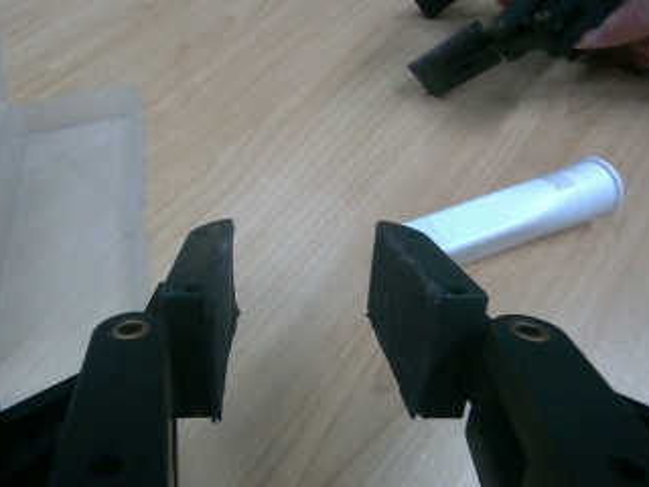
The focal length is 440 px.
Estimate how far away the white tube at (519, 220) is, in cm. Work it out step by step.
Actual size ≈ 2.2 cm
Edge pixels: (508, 188), (526, 240)
Size in pixels = sqrt((526 - 508)^2 + (240 - 188)^2) = 55 px
Distance = focal length * actual size / size in pixels = 440 * 2.2 / 55 = 17.6 cm
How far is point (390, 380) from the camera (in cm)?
16.0
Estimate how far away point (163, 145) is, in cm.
24.0
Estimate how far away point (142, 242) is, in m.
0.20
